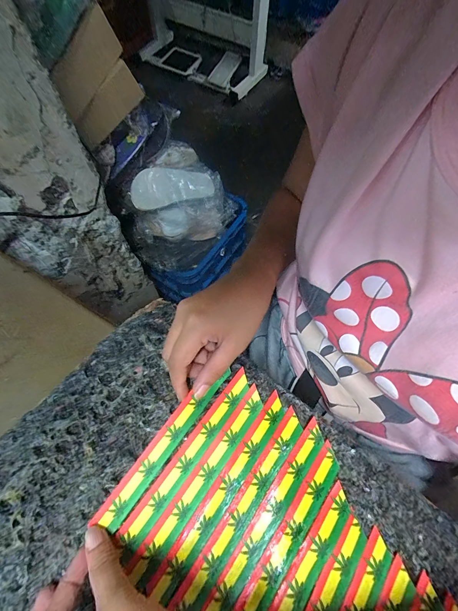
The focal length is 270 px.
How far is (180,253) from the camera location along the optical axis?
0.786m

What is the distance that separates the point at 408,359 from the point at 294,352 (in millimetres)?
189

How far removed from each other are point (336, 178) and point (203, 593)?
0.328 metres

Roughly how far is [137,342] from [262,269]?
0.147 metres

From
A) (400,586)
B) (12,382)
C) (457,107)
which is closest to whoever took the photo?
(457,107)

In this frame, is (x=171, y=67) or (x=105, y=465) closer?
(x=105, y=465)

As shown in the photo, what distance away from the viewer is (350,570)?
0.201 metres

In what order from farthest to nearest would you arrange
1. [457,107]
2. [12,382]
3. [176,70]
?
[176,70] → [12,382] → [457,107]

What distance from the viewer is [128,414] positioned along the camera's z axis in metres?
0.249

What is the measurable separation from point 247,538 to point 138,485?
0.095 m

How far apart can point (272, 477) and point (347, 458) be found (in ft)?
0.225

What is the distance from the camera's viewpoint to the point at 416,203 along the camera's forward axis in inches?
6.75

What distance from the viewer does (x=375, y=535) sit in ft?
0.690

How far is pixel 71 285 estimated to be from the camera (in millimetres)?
556

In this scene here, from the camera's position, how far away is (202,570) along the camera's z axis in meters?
0.200

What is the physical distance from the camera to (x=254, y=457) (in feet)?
0.766

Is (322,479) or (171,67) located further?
(171,67)

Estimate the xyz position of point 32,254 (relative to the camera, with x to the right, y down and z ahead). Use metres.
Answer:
(-0.343, -0.089, 0.472)

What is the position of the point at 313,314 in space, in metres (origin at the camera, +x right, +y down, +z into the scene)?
(0.088, 0.009, 0.283)

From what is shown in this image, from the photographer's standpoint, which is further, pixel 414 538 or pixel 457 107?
pixel 414 538

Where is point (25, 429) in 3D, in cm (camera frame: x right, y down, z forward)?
(-18.3, 11.1, 24.4)

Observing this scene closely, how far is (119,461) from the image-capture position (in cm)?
23.3

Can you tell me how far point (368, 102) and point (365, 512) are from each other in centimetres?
30.8
